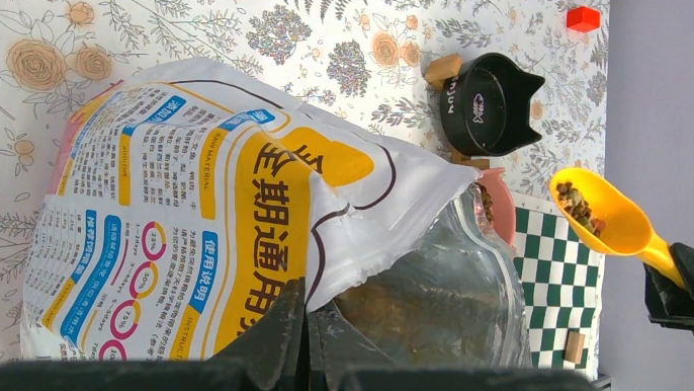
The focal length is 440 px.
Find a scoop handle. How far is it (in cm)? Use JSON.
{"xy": [657, 256], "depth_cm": 43.2}
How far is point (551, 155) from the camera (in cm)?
69.1
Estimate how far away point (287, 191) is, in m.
0.151
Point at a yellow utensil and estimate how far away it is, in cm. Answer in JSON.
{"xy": [629, 238], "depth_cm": 43.2}
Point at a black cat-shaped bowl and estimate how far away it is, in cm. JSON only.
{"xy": [487, 96], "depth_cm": 56.9}
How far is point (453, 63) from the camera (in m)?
0.512
